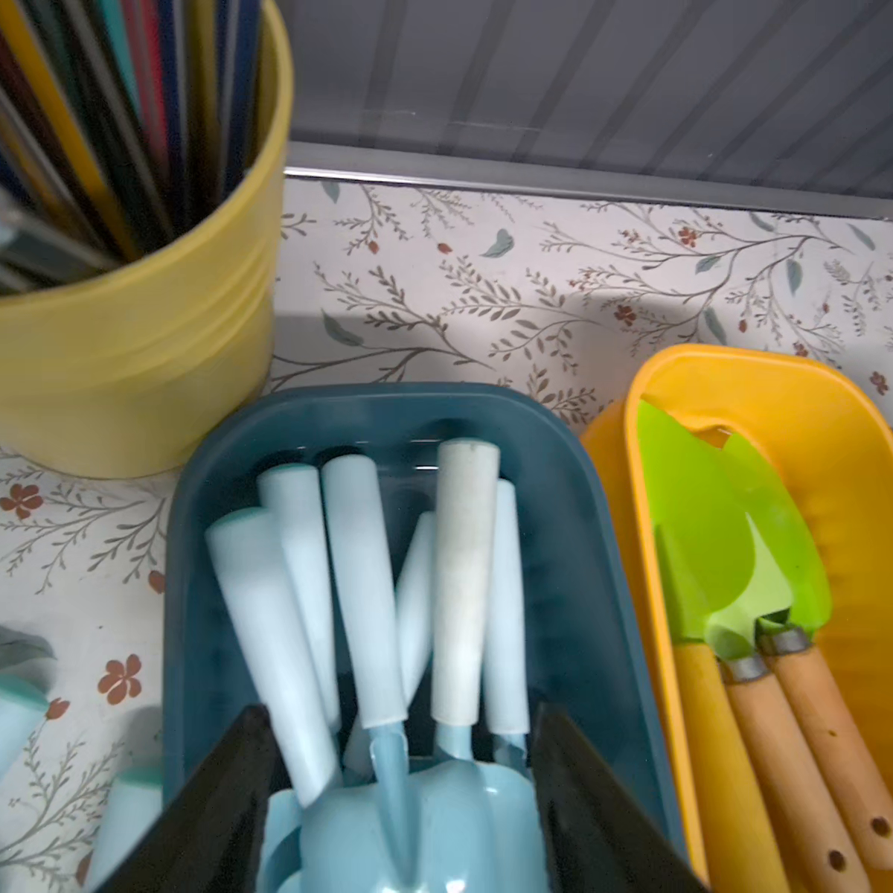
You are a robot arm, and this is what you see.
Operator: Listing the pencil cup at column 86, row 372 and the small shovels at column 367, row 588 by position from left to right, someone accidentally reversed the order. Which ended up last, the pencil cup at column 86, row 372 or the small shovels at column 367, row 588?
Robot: the pencil cup
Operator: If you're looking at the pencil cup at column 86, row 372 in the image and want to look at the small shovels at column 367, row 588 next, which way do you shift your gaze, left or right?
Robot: right
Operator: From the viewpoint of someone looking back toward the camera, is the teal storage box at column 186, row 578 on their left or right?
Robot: right
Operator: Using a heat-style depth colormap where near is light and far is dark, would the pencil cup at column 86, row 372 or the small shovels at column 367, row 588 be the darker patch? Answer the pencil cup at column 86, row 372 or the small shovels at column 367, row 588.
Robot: the small shovels
